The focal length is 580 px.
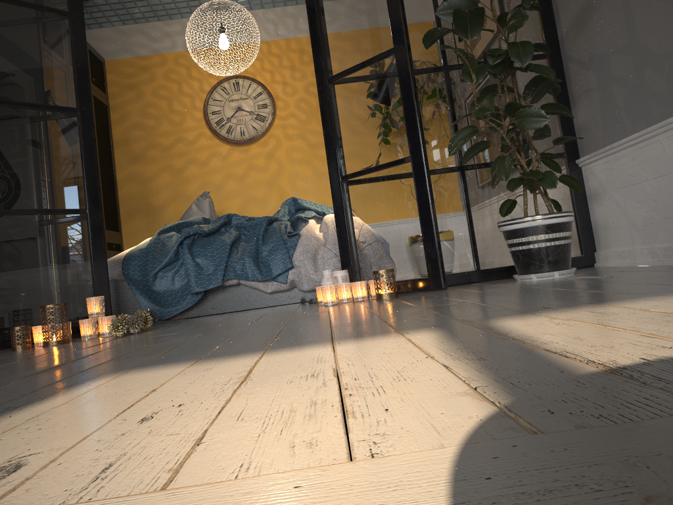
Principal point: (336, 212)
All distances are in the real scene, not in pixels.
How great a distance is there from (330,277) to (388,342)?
192 cm

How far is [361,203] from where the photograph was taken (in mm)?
3085

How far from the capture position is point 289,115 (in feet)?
19.6

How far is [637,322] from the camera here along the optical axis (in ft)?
3.34

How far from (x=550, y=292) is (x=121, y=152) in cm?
499

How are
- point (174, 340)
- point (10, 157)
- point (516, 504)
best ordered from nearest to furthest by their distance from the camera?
1. point (516, 504)
2. point (174, 340)
3. point (10, 157)

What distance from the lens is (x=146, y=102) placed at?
5.94 meters

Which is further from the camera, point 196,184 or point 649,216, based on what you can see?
point 196,184

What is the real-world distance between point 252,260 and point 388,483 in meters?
3.17

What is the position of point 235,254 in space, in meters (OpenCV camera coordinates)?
(-0.62, 0.26, 3.60)

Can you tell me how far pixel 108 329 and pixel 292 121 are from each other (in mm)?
3696

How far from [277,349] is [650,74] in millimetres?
2089

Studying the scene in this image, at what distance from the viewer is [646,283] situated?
176cm

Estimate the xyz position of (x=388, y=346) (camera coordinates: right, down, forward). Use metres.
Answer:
(0.10, 0.26, 1.15)

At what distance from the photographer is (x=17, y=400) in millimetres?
1109

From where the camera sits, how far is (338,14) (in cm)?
317

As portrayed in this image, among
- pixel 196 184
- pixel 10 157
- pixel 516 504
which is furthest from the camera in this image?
pixel 196 184

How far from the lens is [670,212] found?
2.49 m

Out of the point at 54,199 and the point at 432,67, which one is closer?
the point at 54,199

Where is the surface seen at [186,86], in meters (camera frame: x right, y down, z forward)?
(-1.54, -1.30, 5.97)

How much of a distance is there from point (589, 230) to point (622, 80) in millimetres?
866

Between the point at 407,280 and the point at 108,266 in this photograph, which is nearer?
the point at 407,280

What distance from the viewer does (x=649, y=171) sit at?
260 centimetres
